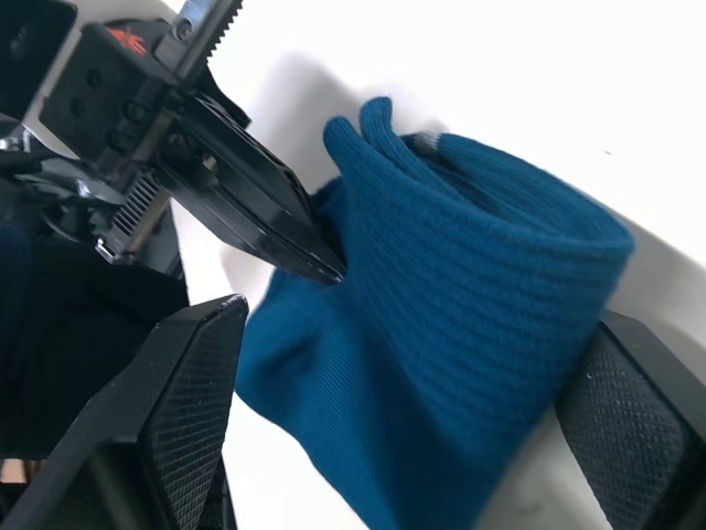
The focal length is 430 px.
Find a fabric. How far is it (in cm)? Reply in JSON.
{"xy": [410, 372], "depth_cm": 9.2}
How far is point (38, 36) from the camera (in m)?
0.131
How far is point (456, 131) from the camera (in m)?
0.132
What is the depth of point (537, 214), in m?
0.095
